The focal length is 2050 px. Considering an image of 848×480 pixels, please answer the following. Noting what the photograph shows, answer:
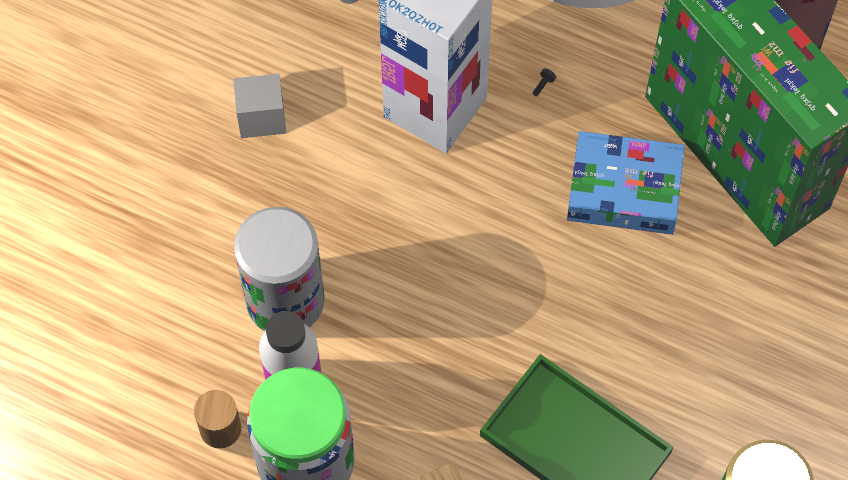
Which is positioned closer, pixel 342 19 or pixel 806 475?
pixel 806 475

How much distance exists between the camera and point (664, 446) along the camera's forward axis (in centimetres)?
165.6

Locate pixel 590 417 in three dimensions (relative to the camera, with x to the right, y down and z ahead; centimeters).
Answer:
(13.6, 14.5, 167.7)

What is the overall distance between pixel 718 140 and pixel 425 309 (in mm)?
283

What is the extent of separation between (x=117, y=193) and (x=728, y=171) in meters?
0.523

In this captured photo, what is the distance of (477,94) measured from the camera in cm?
176.3

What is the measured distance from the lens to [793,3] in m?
1.678

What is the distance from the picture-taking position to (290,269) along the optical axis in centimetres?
160.1

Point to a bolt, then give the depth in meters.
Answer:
(546, 78), 1.797 meters

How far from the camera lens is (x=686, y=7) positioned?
5.321 ft

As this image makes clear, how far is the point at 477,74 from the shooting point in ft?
5.669

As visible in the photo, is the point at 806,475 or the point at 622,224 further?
the point at 622,224

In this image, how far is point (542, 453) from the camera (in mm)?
1664

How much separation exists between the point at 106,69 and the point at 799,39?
2.005 feet

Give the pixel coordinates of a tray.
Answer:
(571,431)

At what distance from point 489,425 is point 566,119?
0.295 metres

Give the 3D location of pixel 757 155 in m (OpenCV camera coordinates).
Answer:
(0.271, -0.069, 1.664)

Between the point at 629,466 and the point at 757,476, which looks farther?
the point at 629,466

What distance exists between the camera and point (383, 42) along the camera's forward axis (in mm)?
1668
